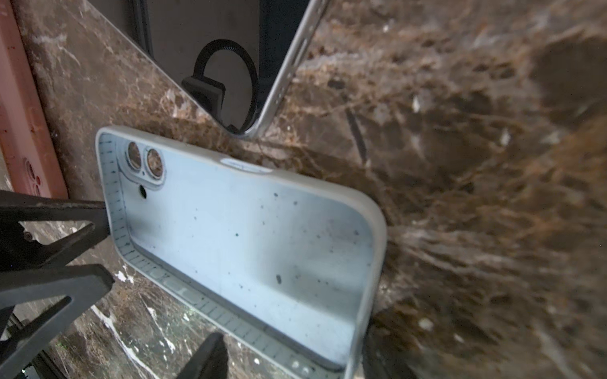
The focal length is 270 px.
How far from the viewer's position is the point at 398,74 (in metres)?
0.074

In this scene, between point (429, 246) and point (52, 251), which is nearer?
point (429, 246)

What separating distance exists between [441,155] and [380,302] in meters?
0.049

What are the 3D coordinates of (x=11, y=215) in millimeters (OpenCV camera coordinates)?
(-151, 13, 134)

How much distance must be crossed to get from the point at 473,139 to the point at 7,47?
272 millimetres

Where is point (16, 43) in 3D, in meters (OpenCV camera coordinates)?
(-0.194, -0.093, 0.177)

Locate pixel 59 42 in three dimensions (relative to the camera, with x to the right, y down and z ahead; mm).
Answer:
(-146, -82, 157)

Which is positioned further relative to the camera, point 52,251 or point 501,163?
point 52,251

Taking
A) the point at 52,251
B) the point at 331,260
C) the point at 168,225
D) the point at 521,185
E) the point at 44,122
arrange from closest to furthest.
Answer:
1. the point at 521,185
2. the point at 331,260
3. the point at 168,225
4. the point at 52,251
5. the point at 44,122

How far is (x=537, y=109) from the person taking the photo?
2.45 inches

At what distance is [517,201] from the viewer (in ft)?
0.222

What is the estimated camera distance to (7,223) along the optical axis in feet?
0.478

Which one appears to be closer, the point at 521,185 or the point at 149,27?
the point at 521,185

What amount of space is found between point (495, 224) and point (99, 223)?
18.9 centimetres

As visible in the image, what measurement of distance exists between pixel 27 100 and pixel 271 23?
0.673ft

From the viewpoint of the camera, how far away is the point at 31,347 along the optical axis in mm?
121

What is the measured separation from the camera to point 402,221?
82 mm

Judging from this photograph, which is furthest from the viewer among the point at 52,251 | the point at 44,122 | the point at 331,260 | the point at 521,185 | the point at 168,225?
the point at 44,122

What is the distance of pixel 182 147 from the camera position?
118mm

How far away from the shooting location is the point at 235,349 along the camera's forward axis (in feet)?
0.449

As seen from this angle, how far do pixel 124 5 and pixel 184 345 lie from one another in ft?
0.564

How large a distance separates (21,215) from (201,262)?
9.9cm

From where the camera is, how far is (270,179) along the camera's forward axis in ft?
0.320
